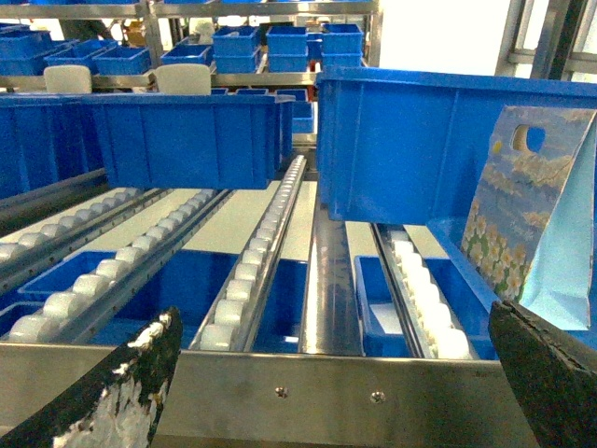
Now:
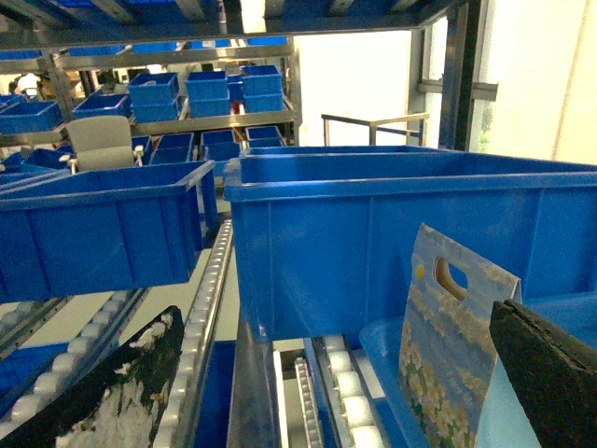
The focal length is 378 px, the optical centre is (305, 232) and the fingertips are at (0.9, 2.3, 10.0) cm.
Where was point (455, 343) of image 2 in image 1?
[523, 193]
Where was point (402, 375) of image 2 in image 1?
[464, 250]
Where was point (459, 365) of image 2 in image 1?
[524, 210]
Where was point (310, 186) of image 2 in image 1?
[402, 72]
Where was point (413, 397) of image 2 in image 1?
[473, 263]
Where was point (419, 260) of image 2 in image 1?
[497, 137]
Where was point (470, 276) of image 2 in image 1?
[549, 127]
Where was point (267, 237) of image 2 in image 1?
[355, 119]
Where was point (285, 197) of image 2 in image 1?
[379, 80]
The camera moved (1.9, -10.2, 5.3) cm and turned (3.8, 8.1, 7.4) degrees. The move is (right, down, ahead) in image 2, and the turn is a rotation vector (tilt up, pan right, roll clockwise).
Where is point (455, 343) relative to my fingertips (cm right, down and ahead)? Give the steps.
Match in image 1: (523, 193)
Lens distortion: small
Without the rotation = (523, 193) rotated by (-3.8, -8.1, -7.4) degrees = (451, 197)
Disparity in y = 197 − 343 = -146 px
Pixels from centre = 197 − 232 = -35 px
Depth = (focal length × move down − pixels from centre × move ahead) ÷ disparity = (378 × (-10.2) − (-35) × 5.3) ÷ (-146) = (-3855.6 − (-185.5)) ÷ (-146) = -3670.1 ÷ (-146) = 25.1 cm
Right of the camera ≈ 10.1 cm
Down from the camera ≈ 7.5 cm
Offset = (right, down, depth) − fingertips = (10.1, 7.5, 25.1) − (0.9, 2.3, 10.0) = (9.2, 5.2, 15.1) cm
Between the fingers? no
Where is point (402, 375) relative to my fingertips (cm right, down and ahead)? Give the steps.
Match in image 1: (464, 250)
Lens distortion: small
Without the rotation = (464, 250) rotated by (-3.8, -8.1, -7.4) degrees = (407, 257)
Disparity in y = 257 − 375 = -118 px
Pixels from centre = 257 − 232 = 25 px
Depth = (focal length × move down − pixels from centre × move ahead) ÷ disparity = (378 × (-10.2) − 25 × 5.3) ÷ (-118) = (-3855.6 − 132.5) ÷ (-118) = -3988.1 ÷ (-118) = 33.8 cm
Right of the camera ≈ 8.7 cm
Down from the camera ≈ 13.0 cm
Offset = (right, down, depth) − fingertips = (8.7, 13.0, 33.8) − (0.9, 2.3, 10.0) = (7.8, 10.7, 23.8) cm
Between the fingers? no
